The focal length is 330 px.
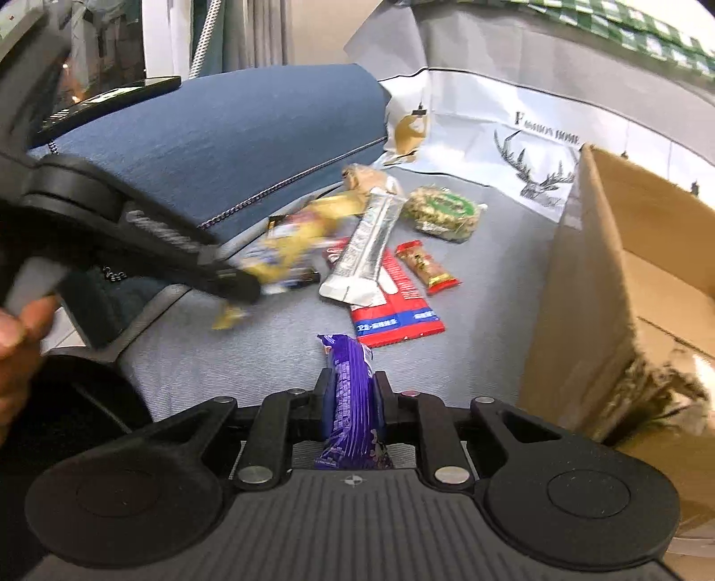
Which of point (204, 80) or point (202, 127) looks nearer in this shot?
point (202, 127)

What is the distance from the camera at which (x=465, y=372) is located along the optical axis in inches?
8.45

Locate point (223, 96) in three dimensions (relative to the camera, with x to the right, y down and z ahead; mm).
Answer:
(-127, -197, 263)

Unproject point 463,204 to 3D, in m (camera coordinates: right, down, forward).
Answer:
(0.122, -0.106, 0.348)

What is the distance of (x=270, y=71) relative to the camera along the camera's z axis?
0.336m

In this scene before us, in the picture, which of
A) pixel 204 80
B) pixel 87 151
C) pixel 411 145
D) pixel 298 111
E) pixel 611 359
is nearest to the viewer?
pixel 611 359

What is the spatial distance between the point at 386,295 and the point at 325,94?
29.4 centimetres

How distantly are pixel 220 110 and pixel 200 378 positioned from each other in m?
0.235

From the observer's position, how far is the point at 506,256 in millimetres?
318

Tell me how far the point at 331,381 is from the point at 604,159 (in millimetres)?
355

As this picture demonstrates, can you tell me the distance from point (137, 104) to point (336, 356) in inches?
10.58

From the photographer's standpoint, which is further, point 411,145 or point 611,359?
point 411,145

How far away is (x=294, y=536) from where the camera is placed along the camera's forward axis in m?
0.041

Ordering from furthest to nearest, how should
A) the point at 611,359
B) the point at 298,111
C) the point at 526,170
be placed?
the point at 526,170 → the point at 298,111 → the point at 611,359

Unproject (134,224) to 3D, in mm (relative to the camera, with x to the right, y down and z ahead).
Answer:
(-75, -26, 94)

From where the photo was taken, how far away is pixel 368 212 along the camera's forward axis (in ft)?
1.021

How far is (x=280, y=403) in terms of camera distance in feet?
0.289

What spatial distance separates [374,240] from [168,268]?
0.642 ft

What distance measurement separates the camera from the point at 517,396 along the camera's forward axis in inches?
7.84

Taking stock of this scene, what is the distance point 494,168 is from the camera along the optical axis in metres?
0.507

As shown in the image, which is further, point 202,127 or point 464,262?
point 464,262

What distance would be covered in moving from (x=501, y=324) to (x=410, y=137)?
0.431 meters

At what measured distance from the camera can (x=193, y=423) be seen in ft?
0.251
